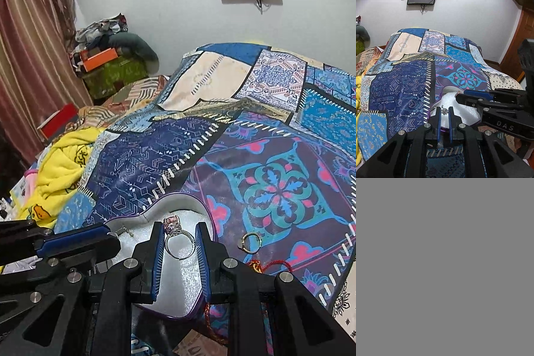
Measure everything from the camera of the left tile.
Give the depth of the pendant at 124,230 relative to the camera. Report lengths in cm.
The pendant at 124,230 sits about 15.3 centimetres away.

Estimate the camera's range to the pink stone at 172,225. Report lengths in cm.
13.3 centimetres or so.

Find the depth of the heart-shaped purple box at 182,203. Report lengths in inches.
Somewhere near 6.1 inches.

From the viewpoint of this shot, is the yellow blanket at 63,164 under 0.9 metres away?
Yes

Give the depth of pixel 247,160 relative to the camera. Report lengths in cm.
Close to 19.0 centimetres.

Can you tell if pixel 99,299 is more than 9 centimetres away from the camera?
No

